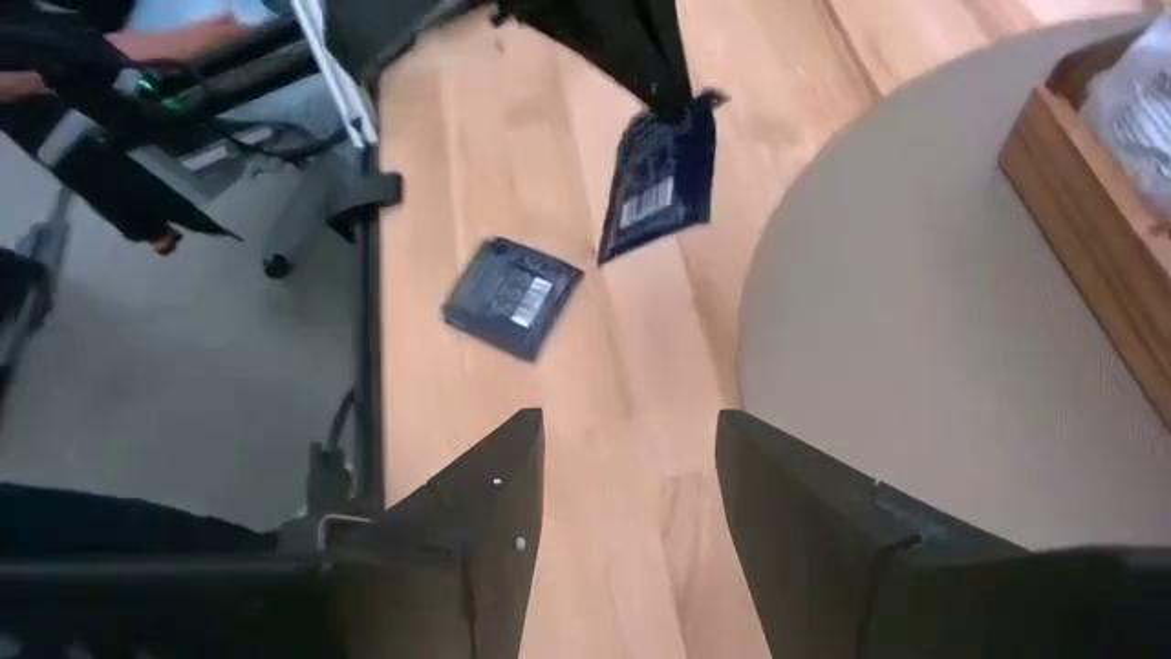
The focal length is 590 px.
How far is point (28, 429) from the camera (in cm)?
169.2
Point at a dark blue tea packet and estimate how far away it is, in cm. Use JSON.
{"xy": [509, 295], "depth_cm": 36.2}
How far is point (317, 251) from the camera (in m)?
1.63
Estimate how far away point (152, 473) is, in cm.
148.9
